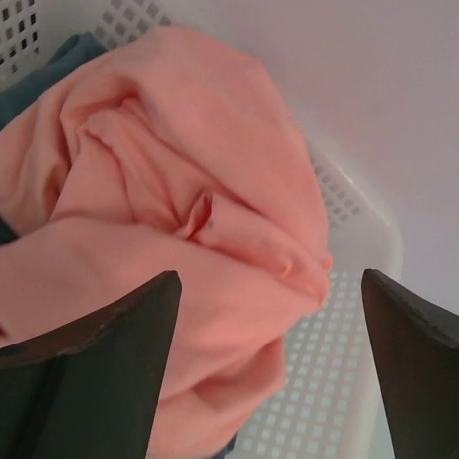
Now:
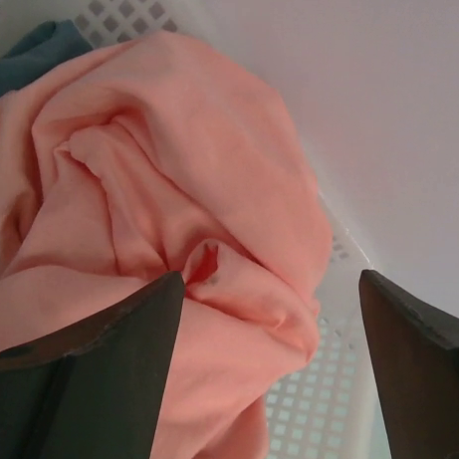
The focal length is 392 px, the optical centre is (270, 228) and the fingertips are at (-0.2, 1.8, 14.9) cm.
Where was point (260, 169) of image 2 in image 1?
[247, 129]
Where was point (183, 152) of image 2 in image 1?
[175, 119]
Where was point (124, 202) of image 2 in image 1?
[133, 166]
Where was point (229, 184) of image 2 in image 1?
[220, 144]
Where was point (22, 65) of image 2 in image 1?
[54, 70]
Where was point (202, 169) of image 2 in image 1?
[194, 132]
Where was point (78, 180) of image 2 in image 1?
[96, 152]
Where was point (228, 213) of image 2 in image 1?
[220, 169]
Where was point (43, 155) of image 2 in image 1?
[69, 135]
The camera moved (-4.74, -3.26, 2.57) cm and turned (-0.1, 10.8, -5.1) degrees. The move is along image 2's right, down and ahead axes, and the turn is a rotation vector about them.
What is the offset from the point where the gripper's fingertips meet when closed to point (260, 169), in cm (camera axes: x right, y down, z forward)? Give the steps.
Same point in image 1: (247, 129)
Lens distortion: small
With the camera's turn undone = (247, 129) rotated by (0.1, -10.8, 5.1) degrees = (181, 121)
Shift in x = 181 - 260 = -79 px
Pixels from centre = 181 - 270 = -89 px
Depth = (focal length * move right - pixels from centre * move ahead) / shift = (392 * (-4.74) - (-89) * 2.57) / (-79) = (-1858.08 - (-228.73)) / (-79) = -1629.35 / (-79) = 20.6 cm
Right of the camera = (x - centre x) * depth / focal length = (260 - 270) * 20.6 / 392 = -0.5 cm
Down from the camera = (y - centre y) * depth / focal length = (169 - 228) * 20.6 / 392 = -3.1 cm
From the fingertips = (right, down, depth) - fingertips = (-0.5, -3.1, 20.6) - (-0.2, 1.8, 14.9) = (-0.3, -4.9, 5.7) cm
Between the fingers? no
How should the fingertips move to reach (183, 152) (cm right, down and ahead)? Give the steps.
Same point in image 1: (175, 119)
Lens distortion: small
With the camera's turn undone = (175, 119) rotated by (0.1, -10.8, 5.1) degrees = (103, 99)
Shift in x = 103 - 183 = -80 px
Pixels from centre = 103 - 270 = -167 px
Depth = (focal length * move right - pixels from centre * move ahead) / shift = (392 * (-4.74) - (-167) * 2.57) / (-80) = (-1858.08 - (-429.19)) / (-80) = -1428.89 / (-80) = 17.9 cm
Right of the camera = (x - centre x) * depth / focal length = (183 - 270) * 17.9 / 392 = -4.0 cm
Down from the camera = (y - centre y) * depth / focal length = (152 - 228) * 17.9 / 392 = -3.5 cm
From the fingertips = (right, down, depth) - fingertips = (-4.0, -3.5, 17.9) - (-0.2, 1.8, 14.9) = (-3.8, -5.3, 3.0) cm
Between the fingers? no
